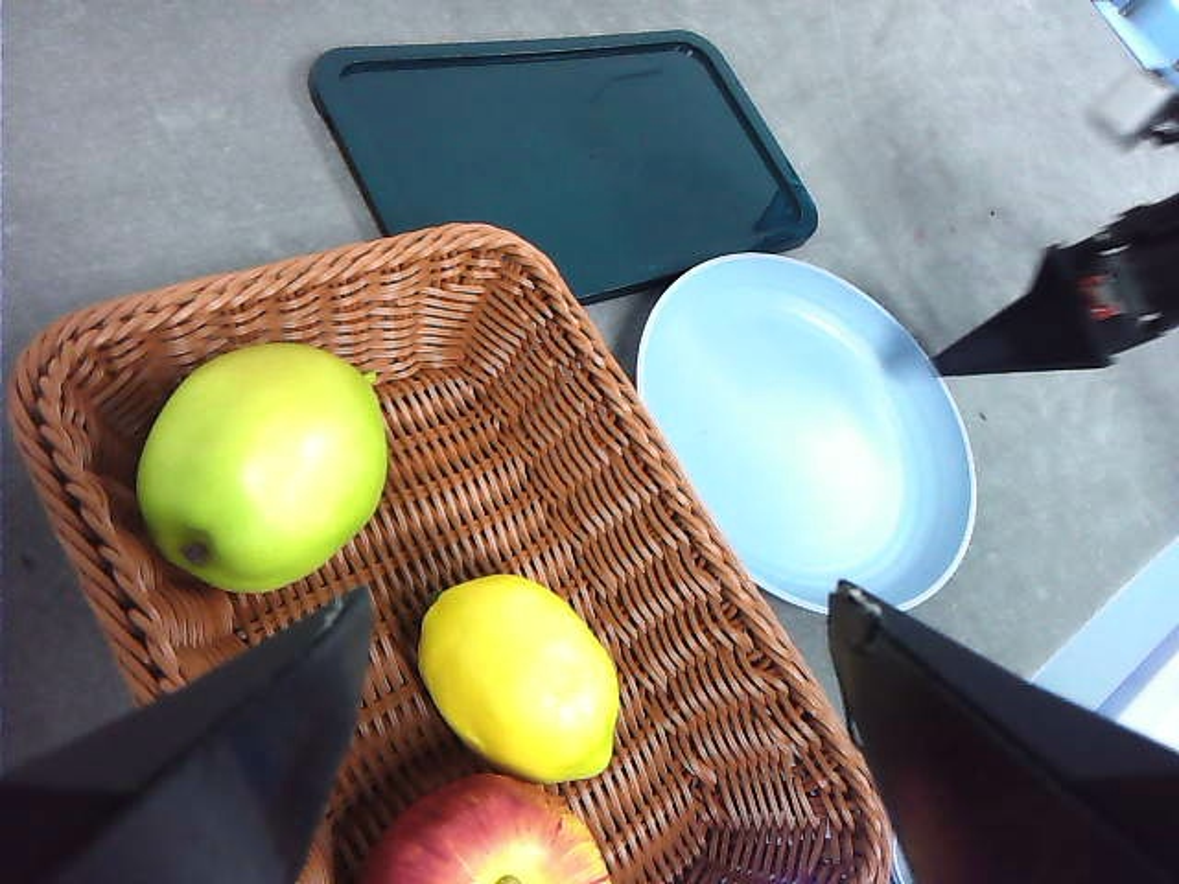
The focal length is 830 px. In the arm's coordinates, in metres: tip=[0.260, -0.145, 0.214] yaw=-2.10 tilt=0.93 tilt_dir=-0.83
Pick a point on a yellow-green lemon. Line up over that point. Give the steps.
Yellow-green lemon: at (516, 676)
Where the gripper would land: (400, 782)
Gap right in the picture ≈ 0.025 m
Gap up in the picture ≈ 0.025 m
Picture right, in the arm's axes = (cos(yaw), sin(yaw)) = (cos(-2.10), sin(-2.10)) = (-0.505, -0.863)
Picture up, in the arm's axes = (-sin(yaw), cos(yaw)) = (0.863, -0.505)
Move = gap right * picture right + gap up * picture up = 0.025 * (-0.505, -0.863) + 0.025 * (0.863, -0.505) = (0.009, -0.034) m
New position = tip + move = (0.260, -0.145) + (0.009, -0.034) = (0.269, -0.179) m
Length of the move = sqrt(0.009^2 + (-0.034)^2) = 0.035 m
Already lined up (within 0.02 m)? 0.035 >= 0.02, so no
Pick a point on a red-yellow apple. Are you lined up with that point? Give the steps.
Red-yellow apple: at (485, 838)
Where the gripper would land: (400, 782)
Gap right in the picture ≈ 0.019 m
Gap up in the picture ≈ -0.021 m
Picture right, in the arm's axes = (cos(yaw), sin(yaw)) = (cos(-2.10), sin(-2.10)) = (-0.505, -0.863)
Picture up, in the arm's axes = (-sin(yaw), cos(yaw)) = (0.863, -0.505)
Move = gap right * picture right + gap up * picture up = 0.019 * (-0.505, -0.863) + (-0.021) * (0.863, -0.505) = (-0.028, -0.006) m
New position = tip + move = (0.260, -0.145) + (-0.028, -0.006) = (0.232, -0.151) m
Length of the move = sqrt((-0.028)^2 + (-0.006)^2) = 0.029 m
Lined up (within 0.02 m)? 0.029 >= 0.02, so no
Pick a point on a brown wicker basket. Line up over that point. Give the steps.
Brown wicker basket: at (607, 536)
Where the gripper would land: (400, 782)
Gap right in the picture ≈ 0.070 m
Gap up in the picture ≈ 0.094 m
Picture right, in the arm's axes = (cos(yaw), sin(yaw)) = (cos(-2.10), sin(-2.10)) = (-0.505, -0.863)
Picture up, in the arm's axes = (-sin(yaw), cos(yaw)) = (0.863, -0.505)
Move = gap right * picture right + gap up * picture up = 0.070 * (-0.505, -0.863) + 0.094 * (0.863, -0.505) = (0.046, -0.108) m
New position = tip + move = (0.260, -0.145) + (0.046, -0.108) = (0.306, -0.253) m
Length of the move = sqrt(0.046^2 + (-0.108)^2) = 0.117 m
Already lined up (within 0.02 m)? 0.117 >= 0.02, so no
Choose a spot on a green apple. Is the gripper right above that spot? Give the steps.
Green apple: at (264, 465)
Where the gripper would land: (400, 782)
Gap right in the picture ≈ -0.061 m
Gap up in the picture ≈ 0.077 m
Picture right, in the arm's axes = (cos(yaw), sin(yaw)) = (cos(-2.10), sin(-2.10)) = (-0.505, -0.863)
Picture up, in the arm's axes = (-sin(yaw), cos(yaw)) = (0.863, -0.505)
Move = gap right * picture right + gap up * picture up = -0.061 * (-0.505, -0.863) + 0.077 * (0.863, -0.505) = (0.097, 0.014) m
New position = tip + move = (0.260, -0.145) + (0.097, 0.014) = (0.357, -0.131) m
Length of the move = sqrt(0.097^2 + 0.014^2) = 0.098 m
Lined up (within 0.02 m)? 0.098 >= 0.02, so no
